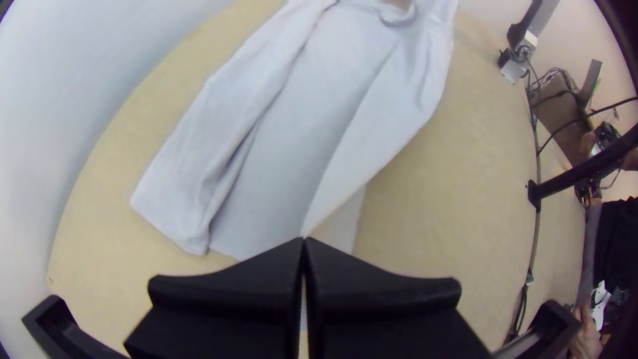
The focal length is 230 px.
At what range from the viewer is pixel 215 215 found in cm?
24.4

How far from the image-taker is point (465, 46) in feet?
1.239

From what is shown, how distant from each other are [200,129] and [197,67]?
13.8 centimetres

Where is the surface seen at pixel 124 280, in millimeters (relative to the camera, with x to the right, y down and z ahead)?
(-236, 128, 215)

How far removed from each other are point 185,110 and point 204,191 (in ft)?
0.448

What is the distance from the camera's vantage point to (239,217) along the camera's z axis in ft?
0.809

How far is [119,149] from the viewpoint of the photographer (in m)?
0.273

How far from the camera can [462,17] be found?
44.1 cm

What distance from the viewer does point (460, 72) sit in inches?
13.39

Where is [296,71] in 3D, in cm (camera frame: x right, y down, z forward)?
(-1.0, -16.9, 31.5)

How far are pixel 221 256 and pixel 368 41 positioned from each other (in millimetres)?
415

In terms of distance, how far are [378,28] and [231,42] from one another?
0.287 meters

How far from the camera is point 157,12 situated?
0.922ft

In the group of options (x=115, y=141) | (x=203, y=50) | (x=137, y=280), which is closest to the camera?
(x=137, y=280)

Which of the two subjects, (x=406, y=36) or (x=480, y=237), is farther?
(x=406, y=36)

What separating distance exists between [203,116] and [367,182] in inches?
9.03

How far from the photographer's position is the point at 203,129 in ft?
0.915

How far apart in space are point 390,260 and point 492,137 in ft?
0.963

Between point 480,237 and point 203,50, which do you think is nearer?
point 480,237

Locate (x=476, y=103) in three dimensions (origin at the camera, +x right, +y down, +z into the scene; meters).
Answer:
(0.323, -0.150, 0.316)

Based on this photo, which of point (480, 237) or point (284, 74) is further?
point (284, 74)

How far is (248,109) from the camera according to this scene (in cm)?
28.7

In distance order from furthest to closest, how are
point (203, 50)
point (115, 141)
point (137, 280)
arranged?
1. point (203, 50)
2. point (115, 141)
3. point (137, 280)
